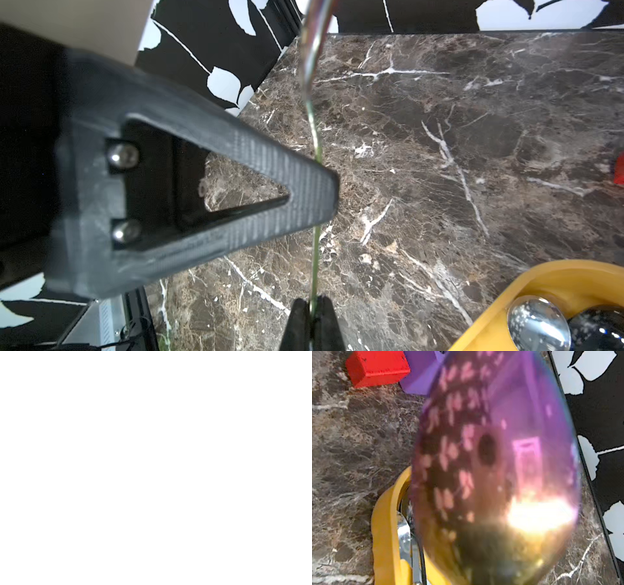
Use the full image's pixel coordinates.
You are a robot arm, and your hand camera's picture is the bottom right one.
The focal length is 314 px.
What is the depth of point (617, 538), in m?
0.741
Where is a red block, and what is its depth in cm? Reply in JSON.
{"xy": [376, 366], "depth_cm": 32.7}
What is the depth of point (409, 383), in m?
0.371
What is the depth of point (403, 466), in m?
0.354
